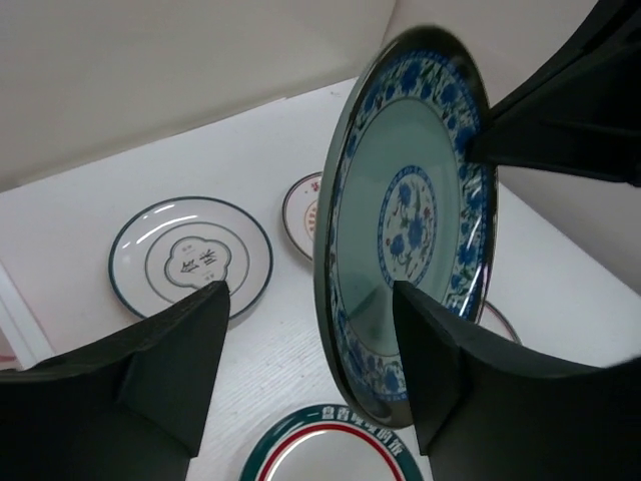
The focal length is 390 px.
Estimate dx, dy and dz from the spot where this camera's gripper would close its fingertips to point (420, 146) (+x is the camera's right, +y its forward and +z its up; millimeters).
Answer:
(46, 12, 57)

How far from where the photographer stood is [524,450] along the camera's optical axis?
57 mm

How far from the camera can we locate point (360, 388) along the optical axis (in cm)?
12.5

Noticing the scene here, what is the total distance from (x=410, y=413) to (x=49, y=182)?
0.521 m

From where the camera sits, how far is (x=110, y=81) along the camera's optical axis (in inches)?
18.34

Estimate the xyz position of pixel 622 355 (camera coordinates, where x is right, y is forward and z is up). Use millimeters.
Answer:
(399, 518, -146)

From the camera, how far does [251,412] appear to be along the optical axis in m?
0.381

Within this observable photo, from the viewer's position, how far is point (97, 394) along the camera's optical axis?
6.5cm

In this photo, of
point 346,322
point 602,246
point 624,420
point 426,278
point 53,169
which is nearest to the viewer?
point 624,420

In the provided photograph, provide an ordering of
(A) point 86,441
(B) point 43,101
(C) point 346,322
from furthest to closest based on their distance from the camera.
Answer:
(B) point 43,101
(C) point 346,322
(A) point 86,441

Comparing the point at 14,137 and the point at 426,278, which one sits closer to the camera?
the point at 426,278

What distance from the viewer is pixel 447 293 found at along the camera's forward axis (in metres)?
0.194

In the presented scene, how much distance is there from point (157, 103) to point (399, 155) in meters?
0.487

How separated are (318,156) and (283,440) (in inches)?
16.04

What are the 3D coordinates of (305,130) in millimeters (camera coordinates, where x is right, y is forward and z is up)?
(-29, 644, 189)

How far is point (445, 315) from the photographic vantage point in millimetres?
103

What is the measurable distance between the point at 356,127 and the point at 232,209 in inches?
15.92

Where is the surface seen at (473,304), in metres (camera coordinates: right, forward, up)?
(0.076, 0.198, -0.029)

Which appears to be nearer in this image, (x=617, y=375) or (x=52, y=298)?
(x=617, y=375)

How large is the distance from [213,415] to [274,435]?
0.204 ft

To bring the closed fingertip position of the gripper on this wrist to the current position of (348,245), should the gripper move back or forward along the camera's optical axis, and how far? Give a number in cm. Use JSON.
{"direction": "back", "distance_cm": 2.3}

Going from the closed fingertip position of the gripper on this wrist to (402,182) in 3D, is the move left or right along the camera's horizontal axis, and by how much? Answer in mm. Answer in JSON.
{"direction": "right", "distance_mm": 37}

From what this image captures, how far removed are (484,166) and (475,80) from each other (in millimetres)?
47

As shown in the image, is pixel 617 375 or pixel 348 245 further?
pixel 348 245

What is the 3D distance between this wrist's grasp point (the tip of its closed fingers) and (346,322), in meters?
0.028

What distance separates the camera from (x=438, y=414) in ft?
0.291

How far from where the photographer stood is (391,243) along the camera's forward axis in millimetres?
151
